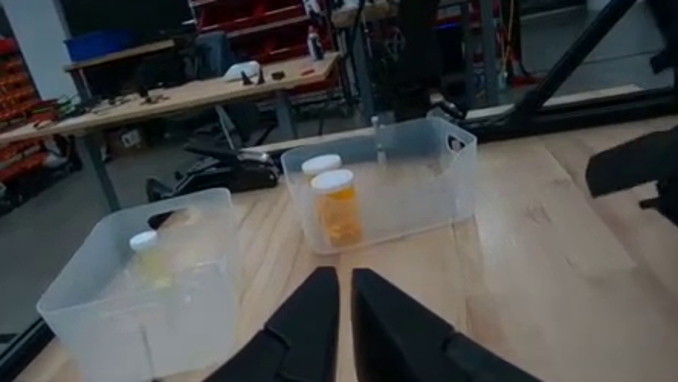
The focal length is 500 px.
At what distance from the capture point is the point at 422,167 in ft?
2.10

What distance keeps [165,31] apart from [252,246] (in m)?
4.52

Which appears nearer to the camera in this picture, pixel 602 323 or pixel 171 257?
pixel 602 323

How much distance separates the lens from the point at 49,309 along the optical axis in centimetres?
36.6

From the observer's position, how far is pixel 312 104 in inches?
136.88

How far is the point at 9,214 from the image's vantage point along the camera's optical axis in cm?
382.7

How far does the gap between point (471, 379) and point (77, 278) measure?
1.448 ft

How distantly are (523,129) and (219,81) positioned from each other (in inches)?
86.42

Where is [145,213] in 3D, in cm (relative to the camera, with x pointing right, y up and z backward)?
(-21.4, -2.5, -53.2)

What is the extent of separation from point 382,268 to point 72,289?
281 mm

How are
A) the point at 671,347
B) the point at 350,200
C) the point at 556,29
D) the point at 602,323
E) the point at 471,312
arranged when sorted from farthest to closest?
1. the point at 556,29
2. the point at 350,200
3. the point at 471,312
4. the point at 602,323
5. the point at 671,347

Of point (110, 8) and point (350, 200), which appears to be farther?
point (110, 8)

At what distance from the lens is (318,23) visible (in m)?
2.70

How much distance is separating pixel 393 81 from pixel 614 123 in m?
0.32

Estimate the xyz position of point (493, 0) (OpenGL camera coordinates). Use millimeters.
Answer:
(722, 890, -2393)

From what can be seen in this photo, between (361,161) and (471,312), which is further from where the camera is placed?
(361,161)

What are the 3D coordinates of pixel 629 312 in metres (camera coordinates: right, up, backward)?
(0.210, -0.088, -0.366)

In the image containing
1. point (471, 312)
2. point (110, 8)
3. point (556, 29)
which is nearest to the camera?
point (471, 312)

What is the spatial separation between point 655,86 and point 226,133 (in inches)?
105.32

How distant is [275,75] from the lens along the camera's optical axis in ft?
8.19

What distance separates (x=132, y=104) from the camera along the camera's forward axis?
2564 millimetres

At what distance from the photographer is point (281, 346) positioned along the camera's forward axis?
0.222ft

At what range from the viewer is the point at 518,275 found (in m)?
0.43
